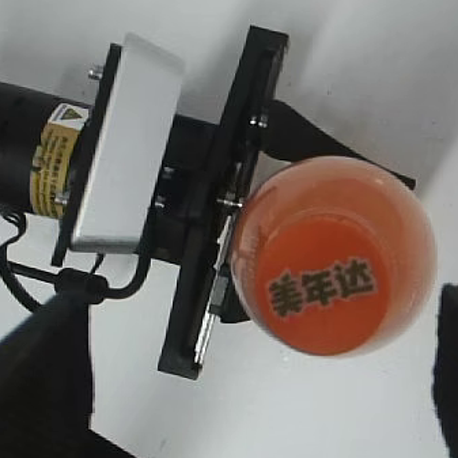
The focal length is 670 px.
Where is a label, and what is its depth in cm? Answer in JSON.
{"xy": [61, 131], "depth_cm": 28.3}
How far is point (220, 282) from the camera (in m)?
0.296
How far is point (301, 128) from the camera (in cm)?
28.5
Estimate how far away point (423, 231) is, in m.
0.192
